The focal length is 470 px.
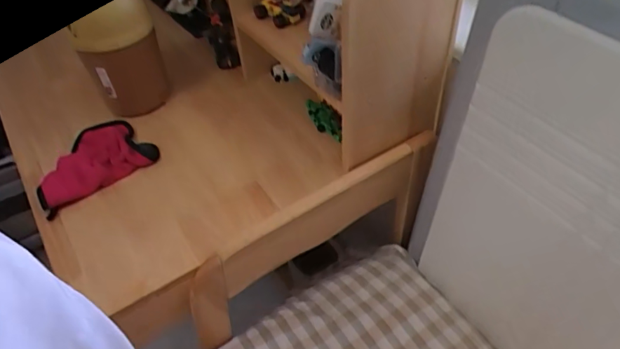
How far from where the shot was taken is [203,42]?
101.0cm

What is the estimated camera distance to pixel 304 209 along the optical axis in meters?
0.634

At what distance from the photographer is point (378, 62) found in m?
0.584

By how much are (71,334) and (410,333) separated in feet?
1.670

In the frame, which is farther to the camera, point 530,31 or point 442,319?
point 442,319

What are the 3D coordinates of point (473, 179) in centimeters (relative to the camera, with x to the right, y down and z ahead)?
(20.4, 0.6, 59.1)

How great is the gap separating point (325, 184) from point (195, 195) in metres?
0.199

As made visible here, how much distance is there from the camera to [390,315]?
2.332 feet

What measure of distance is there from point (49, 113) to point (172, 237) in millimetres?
484

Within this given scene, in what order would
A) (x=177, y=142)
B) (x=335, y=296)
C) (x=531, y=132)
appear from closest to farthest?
(x=531, y=132) < (x=335, y=296) < (x=177, y=142)

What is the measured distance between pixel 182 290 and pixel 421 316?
0.350 metres

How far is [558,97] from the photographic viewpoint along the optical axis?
482 millimetres

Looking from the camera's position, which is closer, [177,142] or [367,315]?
[367,315]

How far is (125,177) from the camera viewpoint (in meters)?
0.718

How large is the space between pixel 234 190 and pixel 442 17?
371 mm

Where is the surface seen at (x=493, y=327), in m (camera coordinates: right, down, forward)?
(0.261, 0.218, 0.674)

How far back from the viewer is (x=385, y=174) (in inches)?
27.78

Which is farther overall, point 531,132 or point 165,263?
point 165,263

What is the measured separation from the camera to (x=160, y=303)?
0.618 metres

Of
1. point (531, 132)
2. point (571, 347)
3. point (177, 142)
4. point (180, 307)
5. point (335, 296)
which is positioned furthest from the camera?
point (177, 142)

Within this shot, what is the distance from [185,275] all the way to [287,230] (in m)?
0.143

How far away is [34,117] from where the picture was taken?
0.954 metres

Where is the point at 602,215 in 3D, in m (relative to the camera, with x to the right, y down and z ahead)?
(0.293, 0.041, 0.474)
